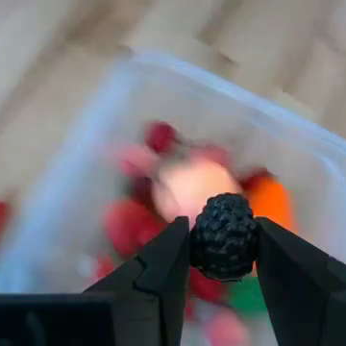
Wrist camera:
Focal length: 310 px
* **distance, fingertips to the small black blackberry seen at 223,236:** 1.2 centimeters
